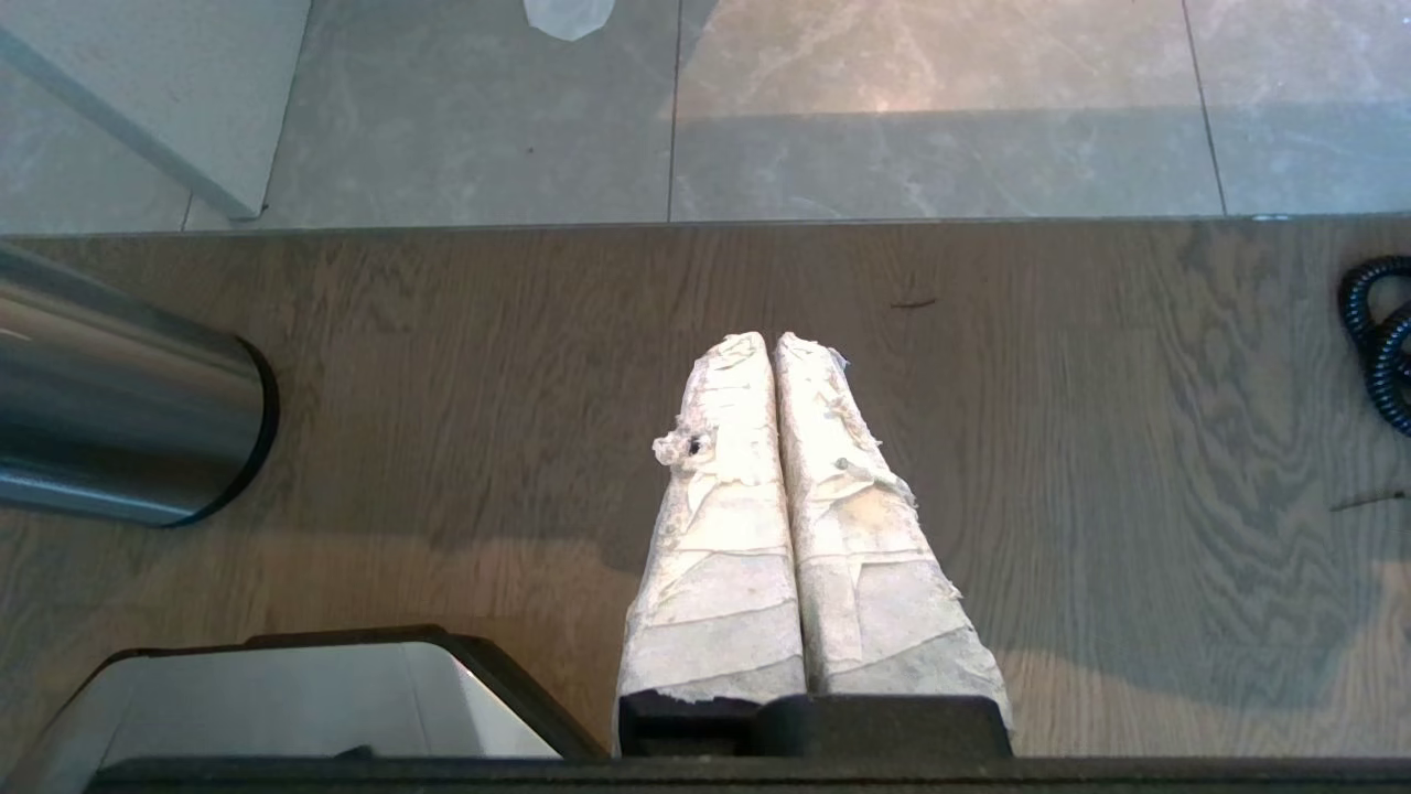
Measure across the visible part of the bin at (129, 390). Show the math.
True span ≈ 21.7 cm
Endpoints: (110, 517), (144, 301)
Span in the image = sqrt((144 - 110)^2 + (517 - 301)^2) = 219 px
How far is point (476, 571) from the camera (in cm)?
74.4
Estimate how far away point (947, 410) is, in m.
0.749
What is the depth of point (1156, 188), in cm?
79.9
